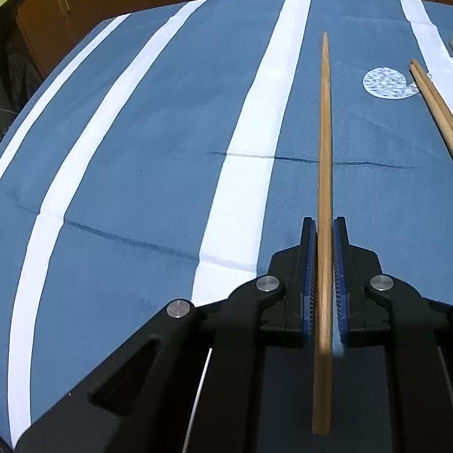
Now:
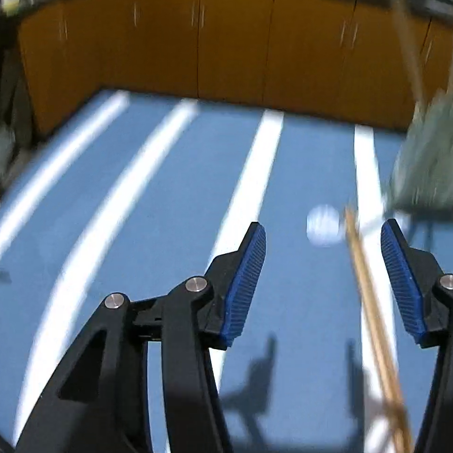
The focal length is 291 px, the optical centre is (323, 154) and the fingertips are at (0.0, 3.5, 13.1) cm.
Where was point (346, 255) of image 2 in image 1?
[425, 117]
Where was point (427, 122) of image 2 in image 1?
out of view
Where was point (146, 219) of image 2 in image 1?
[142, 116]
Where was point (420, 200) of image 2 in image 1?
out of view
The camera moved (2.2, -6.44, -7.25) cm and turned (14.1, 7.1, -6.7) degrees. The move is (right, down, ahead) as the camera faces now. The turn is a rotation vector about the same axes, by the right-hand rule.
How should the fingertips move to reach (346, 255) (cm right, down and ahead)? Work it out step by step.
Same point in image 1: (425, 117)
Lens distortion: too large to triangulate
Depth: about 25.7 cm
Right of the camera: about 2.0 cm
Down from the camera: about 9.4 cm
From the fingertips = (right, down, depth) - fingertips = (2.0, 9.4, 25.7) - (0.0, 3.5, 13.1) = (2.0, 5.9, 12.6) cm
Between the fingers? no
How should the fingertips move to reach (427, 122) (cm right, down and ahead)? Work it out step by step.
Same point in image 1: out of view, so can't triangulate
Depth: about 25.3 cm
Right of the camera: about 9.4 cm
Down from the camera: about -2.9 cm
From the fingertips = (right, down, depth) - fingertips = (9.4, -2.9, 25.3) - (0.0, 3.5, 13.1) = (9.4, -6.4, 12.2) cm
Between the fingers? no
